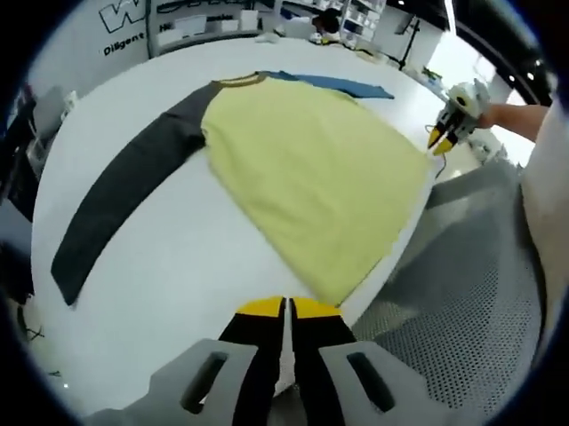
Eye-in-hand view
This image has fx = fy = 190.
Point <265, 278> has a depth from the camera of 0.16 meters.
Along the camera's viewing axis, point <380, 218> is 0.21 meters out.
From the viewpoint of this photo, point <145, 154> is 0.20 meters away.
